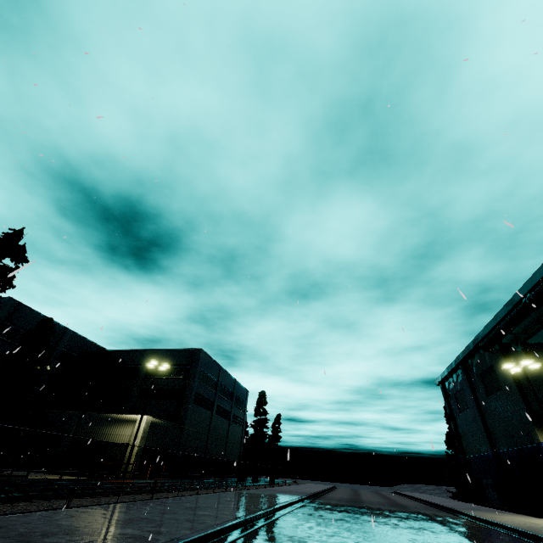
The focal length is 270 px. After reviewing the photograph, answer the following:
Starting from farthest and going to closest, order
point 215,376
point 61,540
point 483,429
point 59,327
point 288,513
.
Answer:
point 215,376 > point 59,327 > point 483,429 > point 288,513 > point 61,540

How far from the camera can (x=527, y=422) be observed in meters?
24.8

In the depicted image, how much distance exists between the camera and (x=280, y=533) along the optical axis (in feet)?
31.1

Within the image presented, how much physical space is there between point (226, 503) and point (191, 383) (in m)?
24.6

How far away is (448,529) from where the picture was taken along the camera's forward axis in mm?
13289

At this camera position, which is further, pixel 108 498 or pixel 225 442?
pixel 225 442

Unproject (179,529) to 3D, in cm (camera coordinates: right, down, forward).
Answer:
(-254, 710, 748)

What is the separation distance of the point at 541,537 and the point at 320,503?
45.7ft

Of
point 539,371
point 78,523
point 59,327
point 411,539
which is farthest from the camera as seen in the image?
point 59,327

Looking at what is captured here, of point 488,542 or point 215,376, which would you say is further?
point 215,376

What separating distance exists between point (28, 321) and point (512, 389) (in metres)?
52.9

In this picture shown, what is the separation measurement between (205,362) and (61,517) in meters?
34.0

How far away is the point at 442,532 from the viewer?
12414 mm

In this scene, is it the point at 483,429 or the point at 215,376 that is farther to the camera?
the point at 215,376

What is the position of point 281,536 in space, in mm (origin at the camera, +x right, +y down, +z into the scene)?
(323, 8781, 8992)

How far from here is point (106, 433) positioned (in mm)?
27281

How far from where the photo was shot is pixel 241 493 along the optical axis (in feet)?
66.8

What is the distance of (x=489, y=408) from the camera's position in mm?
31703

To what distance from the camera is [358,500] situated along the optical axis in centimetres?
2750

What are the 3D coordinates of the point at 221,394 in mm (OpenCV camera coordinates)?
(-8478, 20731, 45594)

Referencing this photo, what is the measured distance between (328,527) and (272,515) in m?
2.79

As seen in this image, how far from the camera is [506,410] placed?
28500 mm

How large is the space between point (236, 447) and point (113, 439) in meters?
29.7
